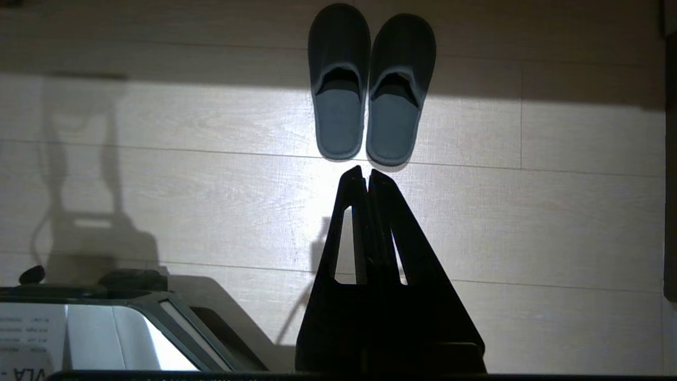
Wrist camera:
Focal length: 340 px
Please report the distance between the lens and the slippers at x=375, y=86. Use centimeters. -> 56.5 cm
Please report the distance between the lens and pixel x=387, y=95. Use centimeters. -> 58.8 cm
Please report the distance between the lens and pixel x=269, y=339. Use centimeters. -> 57.4 cm
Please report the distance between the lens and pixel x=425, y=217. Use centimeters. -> 58.7 cm
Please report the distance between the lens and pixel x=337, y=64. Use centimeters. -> 53.7 cm
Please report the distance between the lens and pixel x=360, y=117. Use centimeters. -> 59.3 cm
